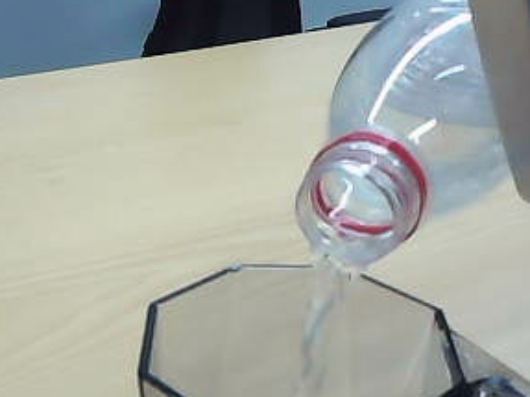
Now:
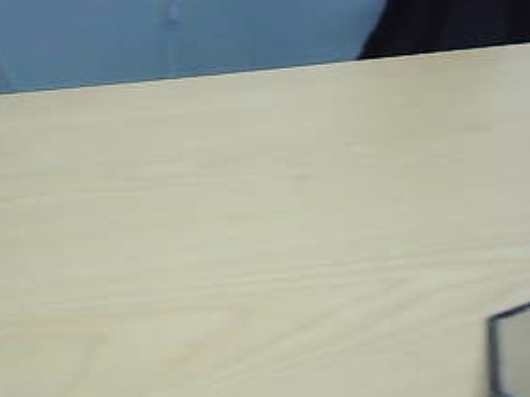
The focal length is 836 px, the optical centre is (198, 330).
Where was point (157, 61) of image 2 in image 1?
out of view
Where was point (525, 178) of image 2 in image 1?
[266, 165]
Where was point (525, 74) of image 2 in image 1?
[271, 67]
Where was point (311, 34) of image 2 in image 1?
[94, 37]
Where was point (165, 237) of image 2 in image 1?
out of view
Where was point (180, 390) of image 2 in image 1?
out of view
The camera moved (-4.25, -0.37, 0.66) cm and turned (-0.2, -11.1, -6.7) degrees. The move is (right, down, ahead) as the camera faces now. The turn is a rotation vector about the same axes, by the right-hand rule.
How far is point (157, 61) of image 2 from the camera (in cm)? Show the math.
Same point in image 1: out of view, so can't triangulate
Estimated depth: about 190.4 cm
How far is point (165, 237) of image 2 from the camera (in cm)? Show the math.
Same point in image 1: out of view, so can't triangulate
Estimated depth: about 47.4 cm
